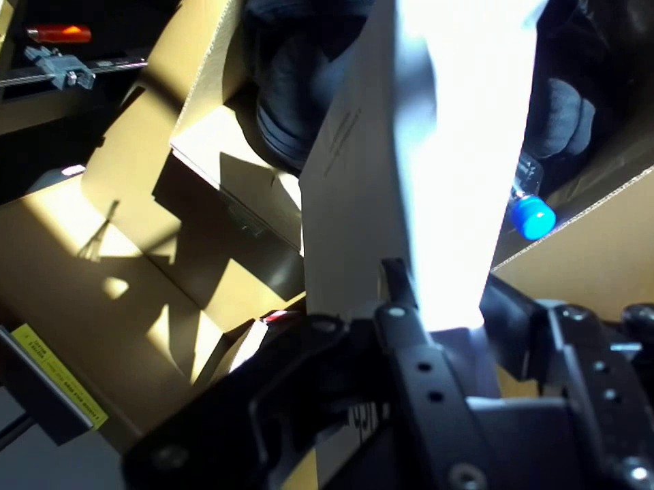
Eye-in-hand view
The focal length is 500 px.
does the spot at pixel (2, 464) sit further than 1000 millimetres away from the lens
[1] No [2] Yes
[2]

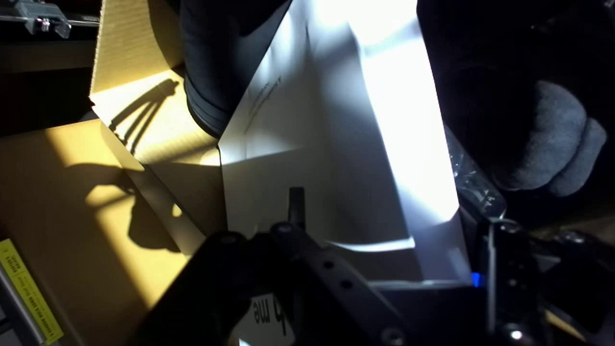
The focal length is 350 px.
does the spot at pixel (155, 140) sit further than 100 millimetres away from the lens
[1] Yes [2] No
[1]

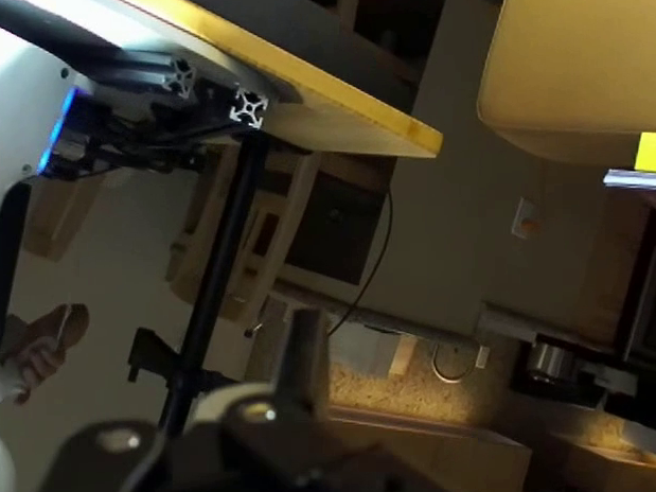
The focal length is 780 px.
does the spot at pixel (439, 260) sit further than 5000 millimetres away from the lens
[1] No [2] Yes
[1]

